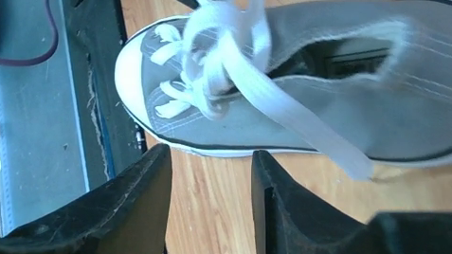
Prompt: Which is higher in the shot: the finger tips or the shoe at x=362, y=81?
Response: the shoe at x=362, y=81

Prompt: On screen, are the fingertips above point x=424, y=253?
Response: yes

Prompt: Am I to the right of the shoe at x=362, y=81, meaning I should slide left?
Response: no

